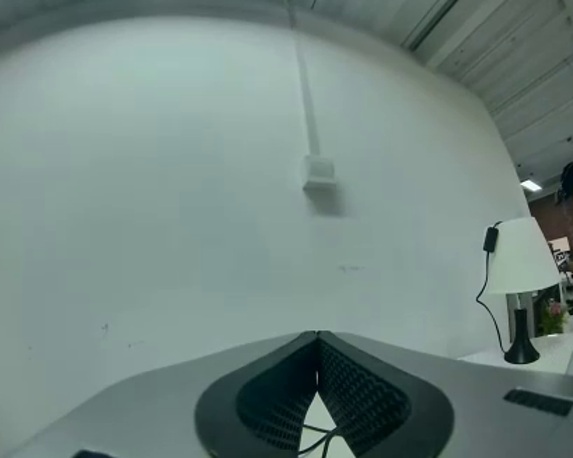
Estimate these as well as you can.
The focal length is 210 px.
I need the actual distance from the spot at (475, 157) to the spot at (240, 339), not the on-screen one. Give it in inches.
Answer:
57.0
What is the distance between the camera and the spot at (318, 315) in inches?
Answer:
18.9
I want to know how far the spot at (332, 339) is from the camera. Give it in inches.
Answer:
3.9
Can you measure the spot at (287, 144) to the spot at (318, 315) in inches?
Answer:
18.6
